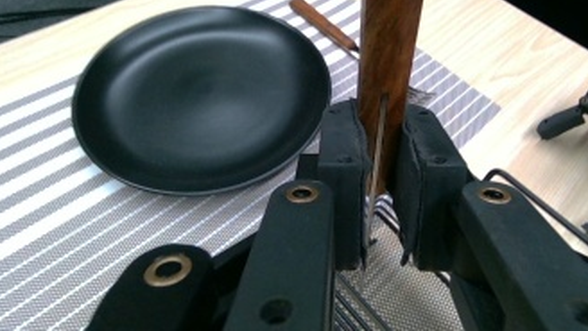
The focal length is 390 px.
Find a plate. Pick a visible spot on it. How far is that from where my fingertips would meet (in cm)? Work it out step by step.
Where the fingertips would meet: at (377, 142), depth ≈ 11.4 cm
Plate: at (203, 95), depth ≈ 35.0 cm
Ahead = object depth − fingertip depth = 35.0 − 11.4 = 23.6 cm
Right of the fingertips ≈ -13.6 cm
Down from the fingertips ≈ -2.6 cm
Distance = √(ahead² + right² + down²) = √(23.6² + (-13.6)² + (-2.6)²) = 27.4 cm
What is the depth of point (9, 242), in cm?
26.4
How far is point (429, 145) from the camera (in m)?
0.085
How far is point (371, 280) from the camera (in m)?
0.273
